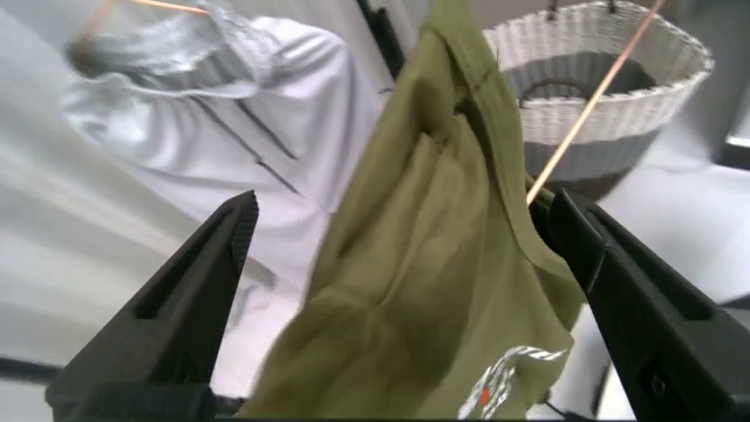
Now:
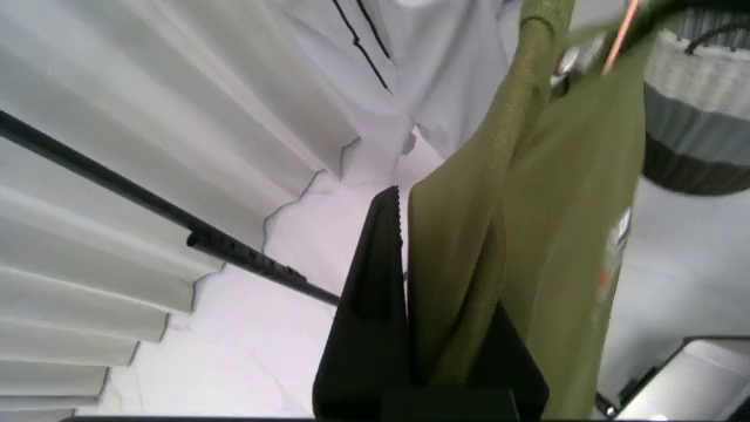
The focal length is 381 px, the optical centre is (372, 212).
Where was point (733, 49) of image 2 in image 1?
[547, 98]
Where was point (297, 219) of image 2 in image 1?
[238, 345]
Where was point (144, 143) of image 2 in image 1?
[47, 318]
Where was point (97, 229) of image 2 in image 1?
out of view
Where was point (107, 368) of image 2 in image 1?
out of view
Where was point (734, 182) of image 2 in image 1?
[597, 191]
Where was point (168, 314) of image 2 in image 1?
out of view
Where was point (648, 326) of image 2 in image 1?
[590, 333]
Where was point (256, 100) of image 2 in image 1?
[166, 238]
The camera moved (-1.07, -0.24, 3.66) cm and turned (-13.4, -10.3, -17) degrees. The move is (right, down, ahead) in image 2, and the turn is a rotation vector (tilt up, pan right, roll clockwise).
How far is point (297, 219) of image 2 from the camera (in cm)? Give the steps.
Match in image 1: (238, 345)
Lens distortion: small
With the camera's turn undone = (238, 345) rotated by (13.4, 10.3, 17) degrees = (297, 217)
Disparity in y = 217 - 219 = -2 px, too small to triangulate
Depth by eye: about 150.9 cm
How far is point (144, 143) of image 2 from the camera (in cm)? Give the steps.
Match in image 1: (47, 318)
Lens distortion: small
With the camera's turn undone = (47, 318) rotated by (13.4, 10.3, 17) degrees = (150, 144)
Disparity in x = 150 - 144 = 6 px, too small to triangulate
Depth by eye: about 108.9 cm
